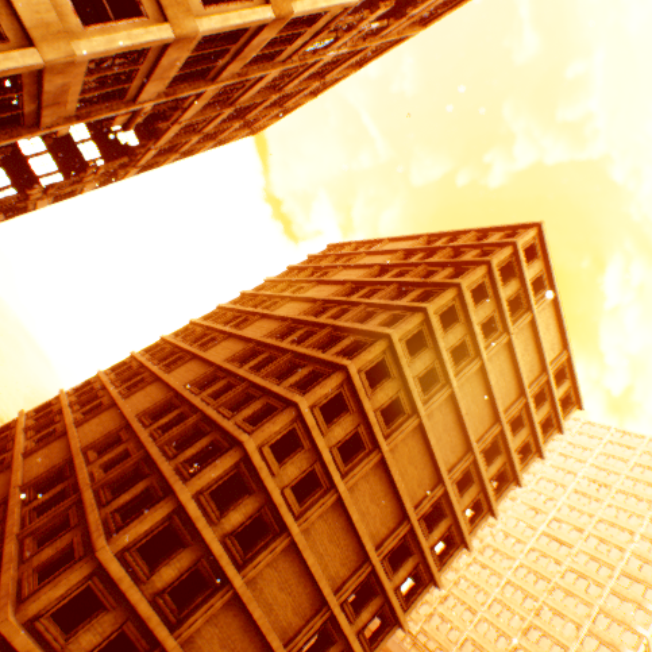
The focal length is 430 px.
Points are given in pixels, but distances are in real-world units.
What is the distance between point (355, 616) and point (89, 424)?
19.3 metres

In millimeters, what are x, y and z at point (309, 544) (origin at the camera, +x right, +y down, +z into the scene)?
(-761, 10369, 21124)

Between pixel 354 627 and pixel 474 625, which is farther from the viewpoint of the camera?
pixel 474 625

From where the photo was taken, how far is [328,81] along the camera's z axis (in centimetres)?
2607

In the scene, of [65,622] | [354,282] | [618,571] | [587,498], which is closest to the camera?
[65,622]

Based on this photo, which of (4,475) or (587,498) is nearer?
(4,475)

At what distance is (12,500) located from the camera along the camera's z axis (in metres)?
21.4

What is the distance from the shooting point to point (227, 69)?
47.3 ft

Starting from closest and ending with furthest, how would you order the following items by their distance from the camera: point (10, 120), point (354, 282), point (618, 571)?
point (10, 120) → point (354, 282) → point (618, 571)

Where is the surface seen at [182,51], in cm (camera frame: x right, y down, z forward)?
(-382, -734, 1119)

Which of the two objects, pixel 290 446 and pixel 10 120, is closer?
pixel 10 120

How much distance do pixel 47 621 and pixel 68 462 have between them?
32.8ft

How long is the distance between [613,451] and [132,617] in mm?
76180

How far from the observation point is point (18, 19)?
27.9 feet

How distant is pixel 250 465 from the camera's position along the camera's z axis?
1891 cm

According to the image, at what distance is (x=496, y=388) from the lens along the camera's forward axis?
2839cm

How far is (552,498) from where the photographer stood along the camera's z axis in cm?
6718

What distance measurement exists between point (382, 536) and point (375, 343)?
34.4ft

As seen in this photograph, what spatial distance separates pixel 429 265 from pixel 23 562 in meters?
26.8

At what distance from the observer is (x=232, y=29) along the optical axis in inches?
433

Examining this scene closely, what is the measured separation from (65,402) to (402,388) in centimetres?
2536

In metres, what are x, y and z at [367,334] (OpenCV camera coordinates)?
(2.32, 0.40, 23.83)

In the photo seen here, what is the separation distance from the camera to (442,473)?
25.5m
